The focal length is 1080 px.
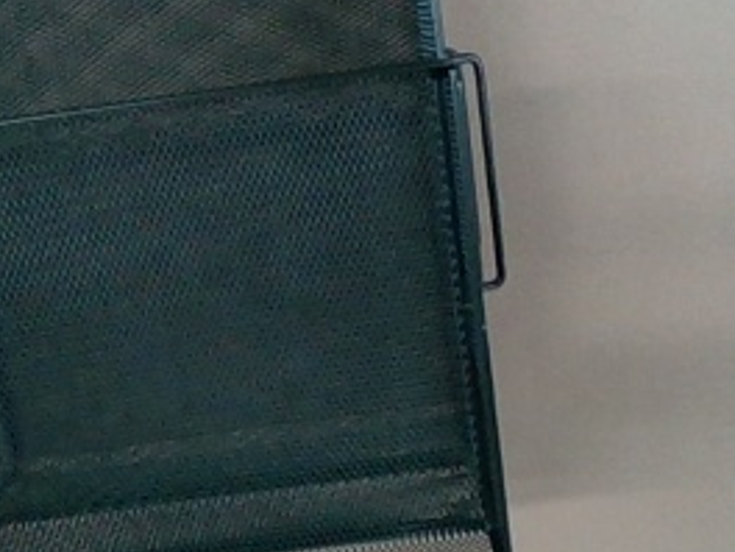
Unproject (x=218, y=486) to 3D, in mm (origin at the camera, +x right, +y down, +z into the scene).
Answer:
(-75, 105, 544)

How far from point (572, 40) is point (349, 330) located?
0.183 m

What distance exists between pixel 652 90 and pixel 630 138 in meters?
0.026

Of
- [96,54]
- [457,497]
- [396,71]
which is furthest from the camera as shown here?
[96,54]

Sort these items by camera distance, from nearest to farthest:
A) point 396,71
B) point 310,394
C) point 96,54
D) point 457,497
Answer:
point 396,71 < point 457,497 < point 96,54 < point 310,394

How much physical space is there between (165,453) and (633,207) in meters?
0.272

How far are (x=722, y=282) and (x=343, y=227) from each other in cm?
19.8

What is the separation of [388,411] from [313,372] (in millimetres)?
44

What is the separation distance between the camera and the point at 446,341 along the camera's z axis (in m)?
0.557

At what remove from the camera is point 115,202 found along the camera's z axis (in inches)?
20.95

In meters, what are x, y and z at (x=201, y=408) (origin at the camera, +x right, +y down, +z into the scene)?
(-0.086, 0.068, 0.562)

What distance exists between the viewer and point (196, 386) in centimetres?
55.8

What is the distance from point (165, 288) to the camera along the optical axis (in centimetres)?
54.4

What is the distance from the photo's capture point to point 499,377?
1.876 ft

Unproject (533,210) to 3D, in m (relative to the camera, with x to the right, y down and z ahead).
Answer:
(0.084, -0.034, 0.550)

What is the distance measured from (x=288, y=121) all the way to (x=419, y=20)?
0.081 metres

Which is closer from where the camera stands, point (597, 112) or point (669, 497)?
point (597, 112)

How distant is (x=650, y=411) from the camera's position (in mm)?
579

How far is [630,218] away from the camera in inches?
21.77

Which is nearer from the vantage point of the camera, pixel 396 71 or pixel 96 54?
pixel 396 71

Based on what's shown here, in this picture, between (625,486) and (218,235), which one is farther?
(625,486)

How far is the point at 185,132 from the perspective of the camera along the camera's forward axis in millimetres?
527

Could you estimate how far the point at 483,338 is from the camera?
0.423 meters
